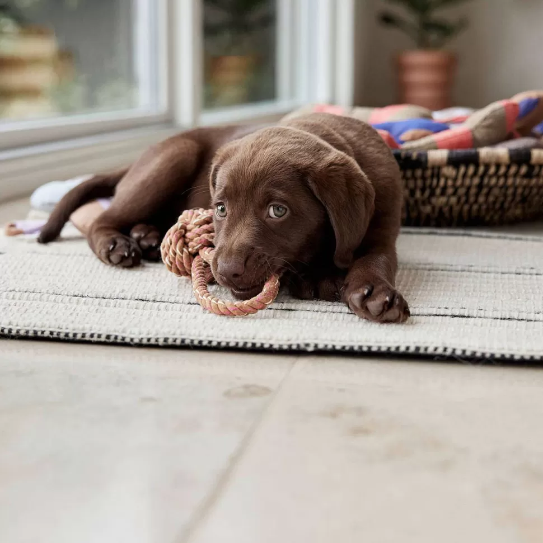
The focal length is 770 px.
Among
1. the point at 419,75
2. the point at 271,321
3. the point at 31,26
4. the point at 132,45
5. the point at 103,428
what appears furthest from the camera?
the point at 419,75

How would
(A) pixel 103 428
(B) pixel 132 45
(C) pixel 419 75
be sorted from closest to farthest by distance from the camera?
(A) pixel 103 428 → (B) pixel 132 45 → (C) pixel 419 75

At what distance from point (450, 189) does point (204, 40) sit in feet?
9.75

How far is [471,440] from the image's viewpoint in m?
1.11

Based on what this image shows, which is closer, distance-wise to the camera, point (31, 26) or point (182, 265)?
point (182, 265)

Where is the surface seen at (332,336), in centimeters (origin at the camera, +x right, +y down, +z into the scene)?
(12, 12, 147)

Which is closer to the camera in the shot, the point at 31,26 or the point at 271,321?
the point at 271,321

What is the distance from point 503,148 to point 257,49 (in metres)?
3.97

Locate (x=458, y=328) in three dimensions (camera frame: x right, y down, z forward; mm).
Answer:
(366, 112, 1510)

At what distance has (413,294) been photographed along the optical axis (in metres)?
1.74

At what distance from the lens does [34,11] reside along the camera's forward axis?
342 centimetres

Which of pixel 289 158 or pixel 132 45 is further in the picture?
pixel 132 45

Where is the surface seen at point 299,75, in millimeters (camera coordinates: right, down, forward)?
(254, -1801, 7086)

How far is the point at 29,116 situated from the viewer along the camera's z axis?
11.5 feet

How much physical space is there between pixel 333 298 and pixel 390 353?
0.29 m

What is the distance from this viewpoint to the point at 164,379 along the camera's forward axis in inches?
52.8

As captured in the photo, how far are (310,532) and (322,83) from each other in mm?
6571

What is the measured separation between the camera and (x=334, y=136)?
194 centimetres

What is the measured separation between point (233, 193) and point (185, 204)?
0.56 m

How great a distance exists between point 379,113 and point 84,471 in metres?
2.49

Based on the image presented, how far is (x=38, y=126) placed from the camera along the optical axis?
342cm

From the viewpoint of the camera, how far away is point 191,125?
445 cm

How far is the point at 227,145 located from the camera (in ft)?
6.24
